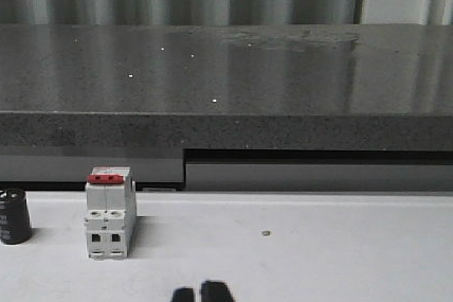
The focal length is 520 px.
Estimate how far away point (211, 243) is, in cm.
49.6
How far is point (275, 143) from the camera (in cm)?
54.8
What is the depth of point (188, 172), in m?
0.583
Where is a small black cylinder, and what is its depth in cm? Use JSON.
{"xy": [10, 205], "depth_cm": 47.9}
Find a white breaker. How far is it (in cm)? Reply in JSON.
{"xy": [110, 190], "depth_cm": 45.6}
